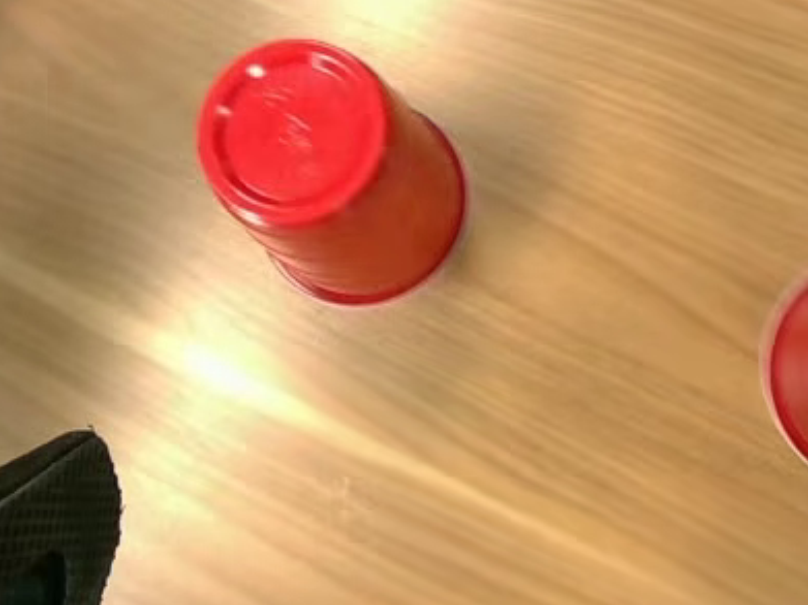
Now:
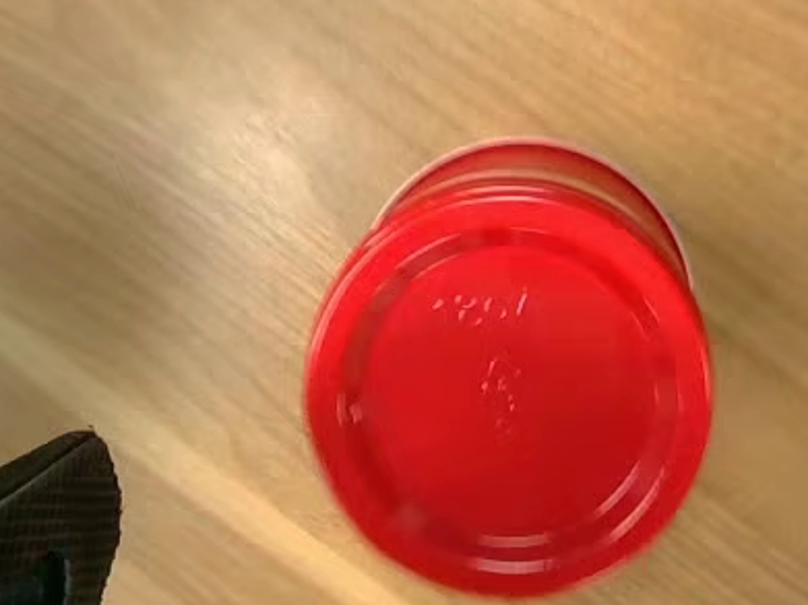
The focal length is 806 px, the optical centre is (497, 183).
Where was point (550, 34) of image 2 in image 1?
[360, 37]
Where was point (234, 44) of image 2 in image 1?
[167, 74]
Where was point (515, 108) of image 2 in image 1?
hidden
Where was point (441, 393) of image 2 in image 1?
[263, 134]
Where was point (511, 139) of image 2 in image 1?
hidden
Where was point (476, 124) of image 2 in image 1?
hidden
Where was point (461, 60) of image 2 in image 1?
hidden
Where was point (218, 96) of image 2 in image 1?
[159, 106]
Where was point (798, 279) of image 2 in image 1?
[532, 156]
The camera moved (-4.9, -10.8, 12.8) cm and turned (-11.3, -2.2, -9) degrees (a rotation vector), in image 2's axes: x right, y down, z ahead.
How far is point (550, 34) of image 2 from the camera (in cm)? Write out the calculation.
Same point in image 1: (360, 37)
Lens distortion: small
With the camera's turn undone = (360, 37) rotated by (11.3, 2.2, 9) degrees = (423, -153)
Disparity in y = -153 - 34 = -187 px
Pixels from centre = -153 - 183 = -336 px
Depth = (focal length * move down - pixels from centre * move ahead) / disparity = (806 * (-10.8) - (-336) * 12.8) / (-187) = (-8704.8 - (-4300.8)) / (-187) = -4404 / (-187) = 23.6 cm
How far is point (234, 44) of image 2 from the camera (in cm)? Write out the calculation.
Same point in image 1: (167, 74)
Lens distortion: small
With the camera's turn undone = (167, 74) rotated by (11.3, 2.2, 9) degrees = (220, -142)
Disparity in y = -142 - 44 = -186 px
Pixels from centre = -142 - 183 = -325 px
Depth = (focal length * move down - pixels from centre * move ahead) / disparity = (806 * (-10.8) - (-325) * 12.8) / (-186) = (-8704.8 - (-4160)) / (-186) = -4544.8 / (-186) = 24.4 cm
